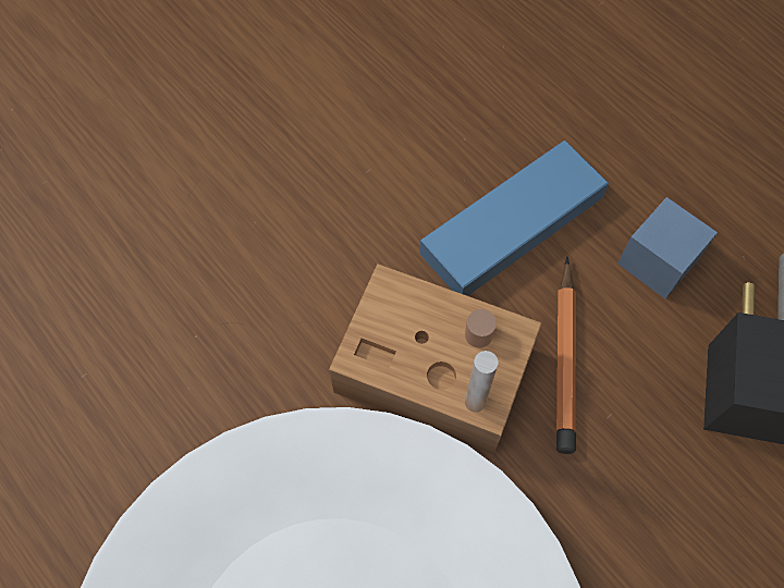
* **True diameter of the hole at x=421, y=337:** 0.7 cm
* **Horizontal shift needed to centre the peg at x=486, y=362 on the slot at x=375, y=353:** 5.3 cm
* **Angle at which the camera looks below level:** 66 degrees
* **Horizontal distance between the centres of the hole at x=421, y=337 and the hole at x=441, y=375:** 2.2 cm
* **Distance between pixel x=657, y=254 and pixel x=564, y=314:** 5.6 cm
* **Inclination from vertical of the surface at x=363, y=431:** 63 degrees
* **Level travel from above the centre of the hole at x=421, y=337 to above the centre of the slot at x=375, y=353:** 2.4 cm
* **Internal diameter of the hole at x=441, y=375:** 1.4 cm
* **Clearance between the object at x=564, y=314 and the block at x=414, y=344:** 1.3 cm
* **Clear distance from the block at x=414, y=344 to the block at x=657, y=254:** 7.1 cm
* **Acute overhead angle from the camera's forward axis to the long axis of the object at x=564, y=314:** 6 degrees
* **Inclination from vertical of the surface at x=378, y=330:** 90 degrees
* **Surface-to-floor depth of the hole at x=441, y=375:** 0.6 cm
